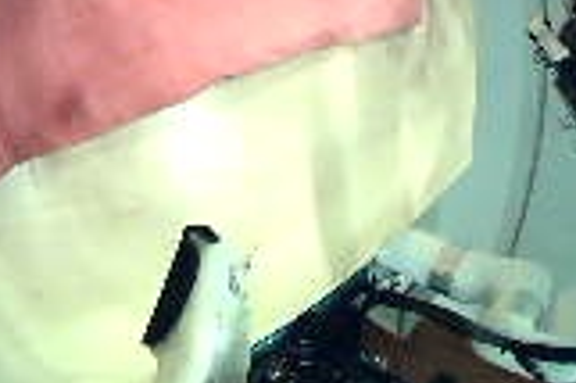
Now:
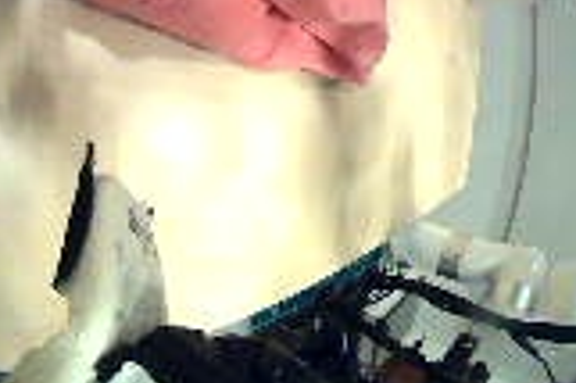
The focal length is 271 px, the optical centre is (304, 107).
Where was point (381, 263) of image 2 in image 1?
[369, 276]
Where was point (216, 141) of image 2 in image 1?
[84, 266]
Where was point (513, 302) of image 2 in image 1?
[516, 322]
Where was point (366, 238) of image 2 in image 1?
[330, 277]
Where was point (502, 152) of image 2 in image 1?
[516, 106]
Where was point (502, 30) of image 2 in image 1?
out of view
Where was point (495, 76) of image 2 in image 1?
[500, 21]
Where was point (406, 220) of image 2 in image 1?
[388, 236]
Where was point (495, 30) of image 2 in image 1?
out of view
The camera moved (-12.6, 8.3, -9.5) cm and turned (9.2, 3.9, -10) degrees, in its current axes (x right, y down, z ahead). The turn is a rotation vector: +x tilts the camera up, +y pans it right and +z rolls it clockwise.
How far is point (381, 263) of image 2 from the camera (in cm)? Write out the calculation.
Match in image 1: (369, 276)
Lens distortion: too large to triangulate
Estimated depth ≈ 51.3 cm
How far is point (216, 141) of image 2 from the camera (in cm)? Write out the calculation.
Match in image 1: (84, 266)
Lens distortion: too large to triangulate
Estimated depth ≈ 21.2 cm
